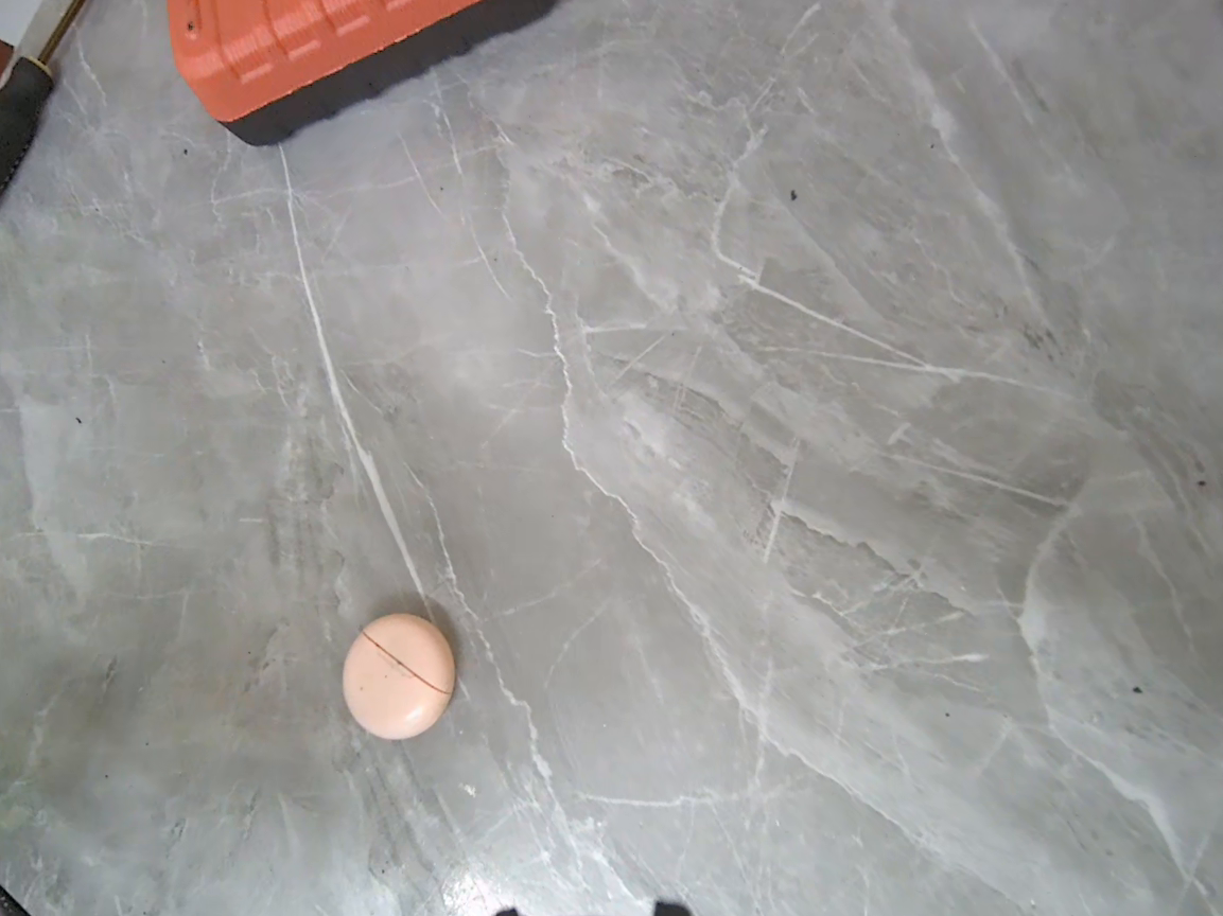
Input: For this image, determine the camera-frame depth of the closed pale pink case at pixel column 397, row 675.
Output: 30.1 cm
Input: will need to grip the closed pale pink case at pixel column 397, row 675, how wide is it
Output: 5.0 cm
